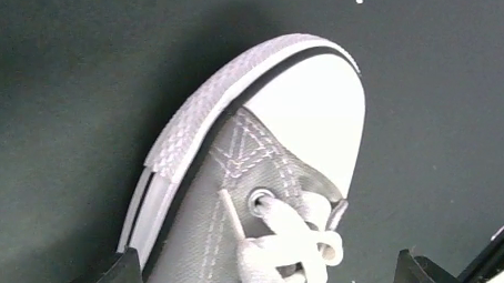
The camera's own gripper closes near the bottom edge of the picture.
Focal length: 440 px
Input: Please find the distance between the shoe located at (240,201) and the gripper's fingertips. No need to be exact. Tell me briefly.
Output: Distance from the fingertips to the shoe located at (240,201): 2in.
